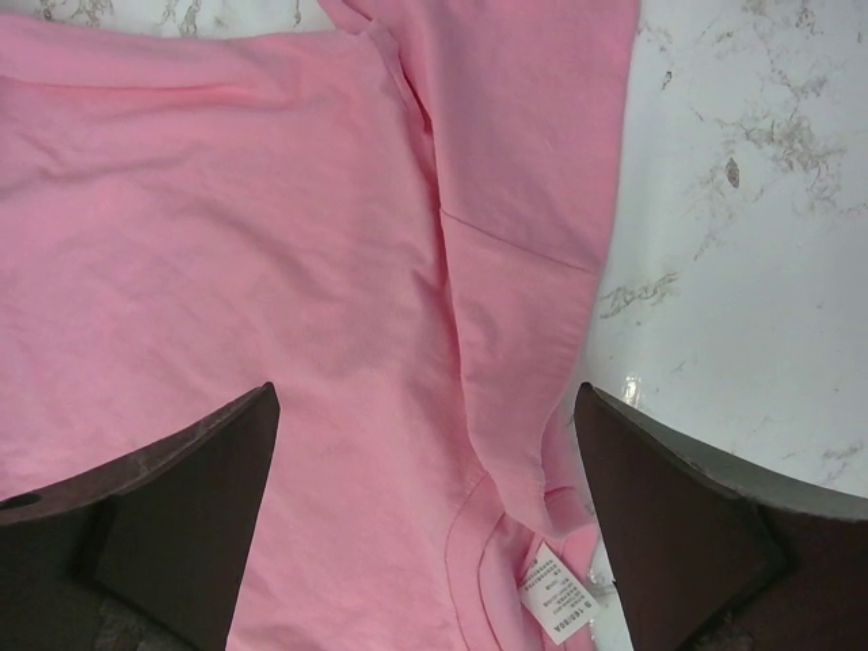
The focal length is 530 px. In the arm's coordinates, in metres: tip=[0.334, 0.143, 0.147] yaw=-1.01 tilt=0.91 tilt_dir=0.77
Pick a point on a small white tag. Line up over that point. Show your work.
Small white tag: pixel (552, 593)
Spot straight below the gripper: (489, 373)
Offset right in the image ≈ 0.028 m
Offset up in the image ≈ -0.115 m
Image right, in the arm's axes = (cos(yaw), sin(yaw)) = (cos(-1.01), sin(-1.01)) = (0.532, -0.847)
Image up, in the arm's axes = (-sin(yaw), cos(yaw)) = (0.847, 0.532)
Move = offset right × image right + offset up × image up = 0.028 × (0.532, -0.847) + (-0.115) × (0.847, 0.532) = (-0.083, -0.085) m
New position = tip + move = (0.334, 0.143) + (-0.083, -0.085) = (0.251, 0.058) m
Distance to move = √((-0.083)² + (-0.085)²) = 0.119 m
Already lined up (within 0.02 m)? 0.119 ≥ 0.02, so no
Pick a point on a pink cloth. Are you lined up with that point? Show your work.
Pink cloth: pixel (347, 223)
Spot straight below the gripper: (489, 373)
Offset right in the image ≈ -0.080 m
Offset up in the image ≈ 0.082 m
Image right, in the arm's axes = (cos(yaw), sin(yaw)) = (cos(-1.01), sin(-1.01)) = (0.532, -0.847)
Image up, in the arm's axes = (-sin(yaw), cos(yaw)) = (0.847, 0.532)
Move = offset right × image right + offset up × image up = -0.080 × (0.532, -0.847) + 0.082 × (0.847, 0.532) = (0.027, 0.111) m
New position = tip + move = (0.334, 0.143) + (0.027, 0.111) = (0.361, 0.254) m
Distance to move = √(0.027² + 0.111²) = 0.114 m
Lined up (within 0.02 m)? 0.114 ≥ 0.02, so no
